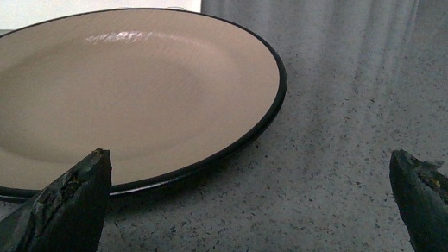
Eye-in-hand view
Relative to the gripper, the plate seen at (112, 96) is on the left.
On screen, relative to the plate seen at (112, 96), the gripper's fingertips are lower.
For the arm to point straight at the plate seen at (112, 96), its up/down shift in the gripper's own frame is 6.7 cm down.
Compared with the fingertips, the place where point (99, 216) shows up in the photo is lower.
